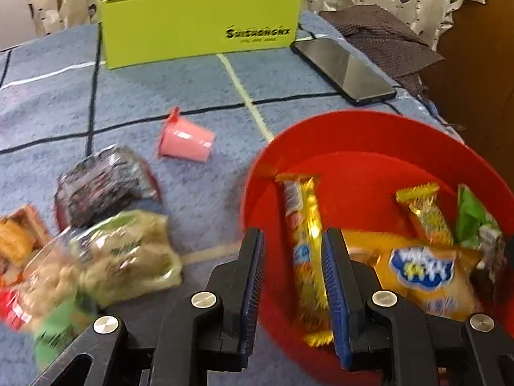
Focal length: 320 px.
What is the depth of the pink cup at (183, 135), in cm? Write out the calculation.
True span ~ 4.4 cm
Edges: (161, 130), (213, 142)
Span in pixels = sqrt((213 - 161)**2 + (142 - 130)**2) = 53 px
Depth = focal length * true span / span in pixels = 320 * 4.4 / 53 = 26.6 cm
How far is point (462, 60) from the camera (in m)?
0.927
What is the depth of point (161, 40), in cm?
37.0
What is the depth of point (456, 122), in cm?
101.3
